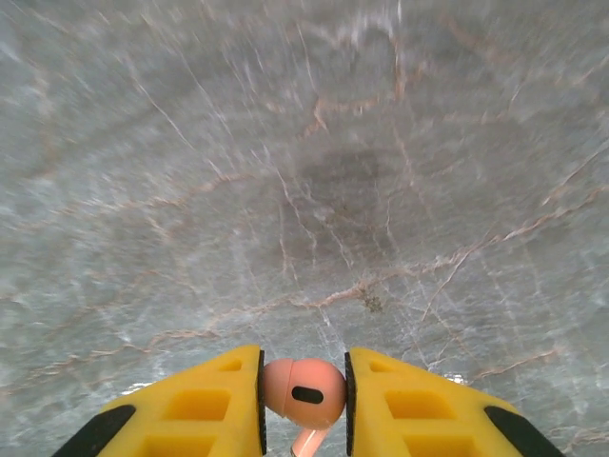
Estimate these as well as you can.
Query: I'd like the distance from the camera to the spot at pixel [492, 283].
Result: Depth: 139 millimetres.
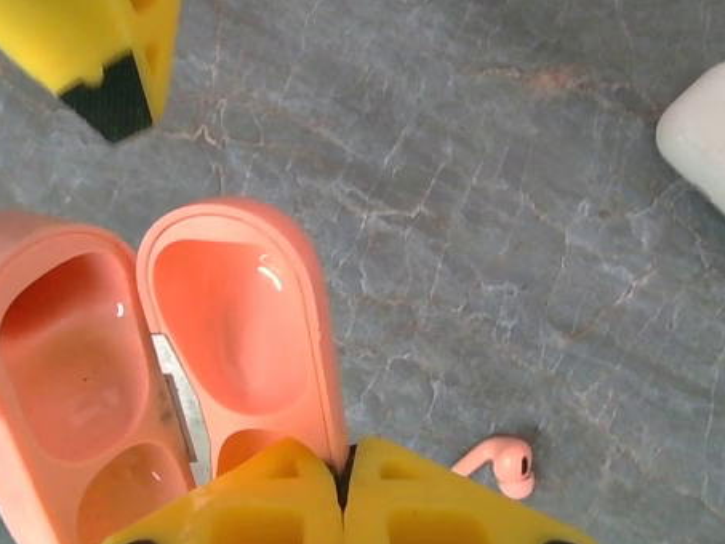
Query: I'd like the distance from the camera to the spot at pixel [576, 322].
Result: Depth: 242 millimetres.
